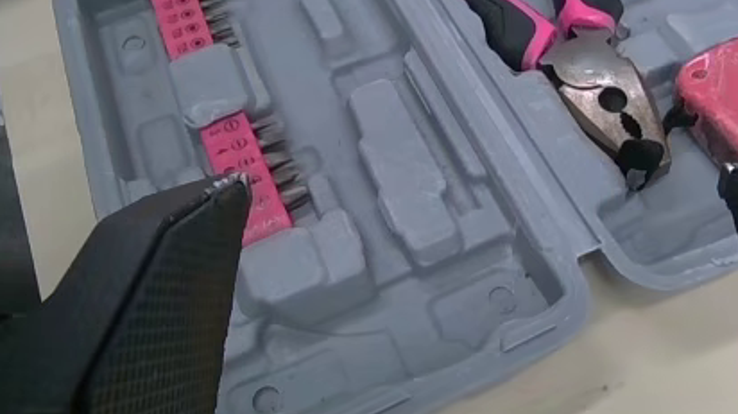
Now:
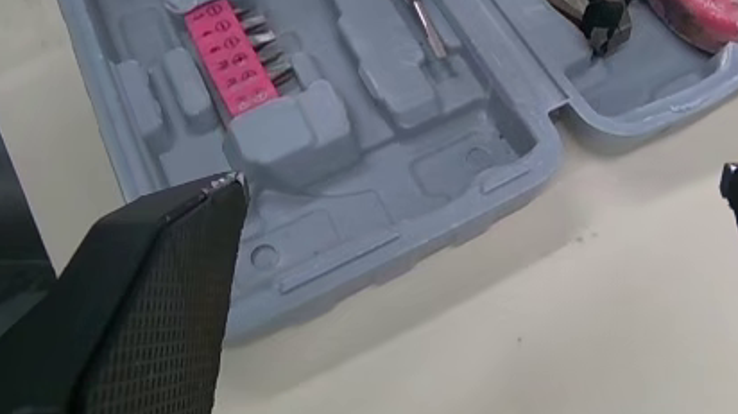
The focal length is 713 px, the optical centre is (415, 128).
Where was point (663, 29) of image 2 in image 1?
[706, 161]
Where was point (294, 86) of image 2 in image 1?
[309, 212]
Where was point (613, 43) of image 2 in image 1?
[651, 180]
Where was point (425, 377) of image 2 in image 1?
out of view
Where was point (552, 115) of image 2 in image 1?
[582, 260]
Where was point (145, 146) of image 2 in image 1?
hidden
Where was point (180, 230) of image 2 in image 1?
on the gripper
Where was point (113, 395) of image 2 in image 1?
on the gripper
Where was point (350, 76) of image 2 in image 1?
[368, 202]
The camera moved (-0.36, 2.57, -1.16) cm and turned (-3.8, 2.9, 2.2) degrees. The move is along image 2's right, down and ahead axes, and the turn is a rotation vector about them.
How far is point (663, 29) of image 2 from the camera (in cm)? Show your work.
Match in image 1: (706, 161)
Lens distortion: small
With the camera's turn undone = (706, 161) rotated by (3.8, -2.9, -2.2) degrees = (665, 103)
Shift in y = 103 - 29 = 74 px
Pixels from centre = 103 - 128 = -25 px
Depth = (focal length * move down - pixels from centre * move ahead) / shift = (713 * 2.57 - (-25) * (-1.16)) / 74 = (1832.41 - 29) / 74 = 1803.41 / 74 = 24.4 cm
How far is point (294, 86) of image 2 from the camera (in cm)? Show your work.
Match in image 1: (309, 212)
Lens distortion: small
With the camera's turn undone = (309, 212) rotated by (3.8, -2.9, -2.2) degrees = (275, 170)
Shift in y = 170 - 86 = 84 px
Pixels from centre = 170 - 128 = 42 px
Depth = (focal length * move down - pixels from centre * move ahead) / shift = (713 * 2.57 - 42 * (-1.16)) / 84 = (1832.41 - (-48.72)) / 84 = 1881.13 / 84 = 22.4 cm
